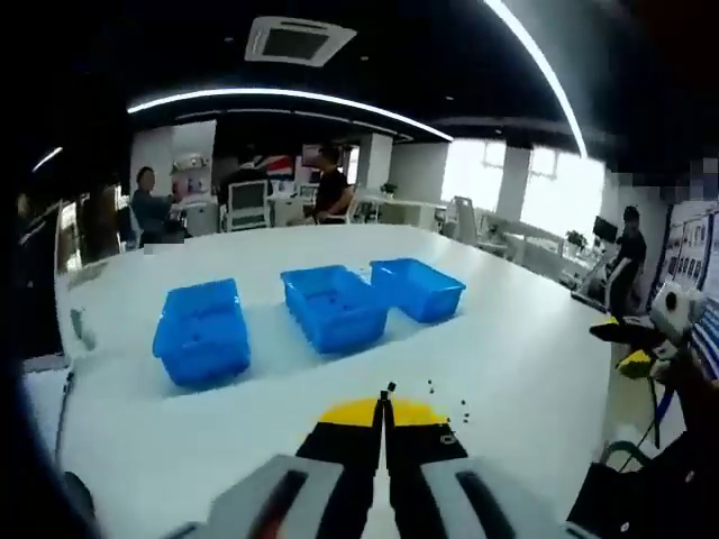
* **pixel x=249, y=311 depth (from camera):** 14.0in
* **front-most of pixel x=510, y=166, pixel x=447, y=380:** Pixel x=447, y=380
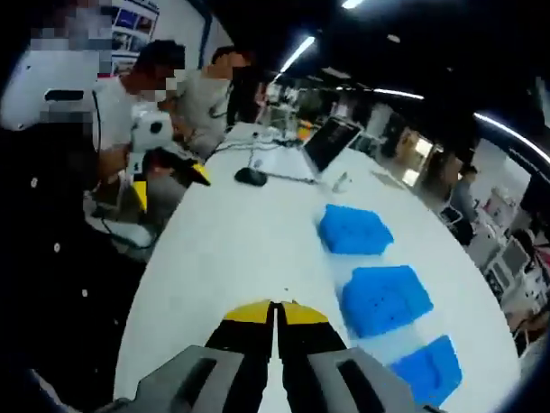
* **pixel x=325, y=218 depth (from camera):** 17.5in
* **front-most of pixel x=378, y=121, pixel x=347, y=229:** Pixel x=347, y=229
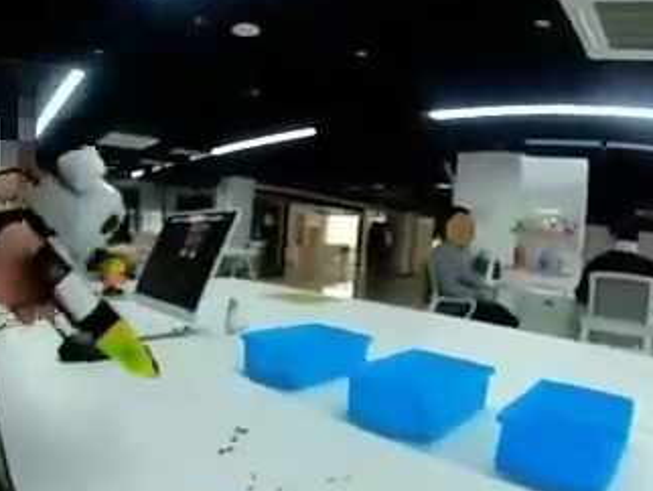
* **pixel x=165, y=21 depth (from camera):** 112.6in
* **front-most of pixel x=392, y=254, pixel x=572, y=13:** Pixel x=572, y=13
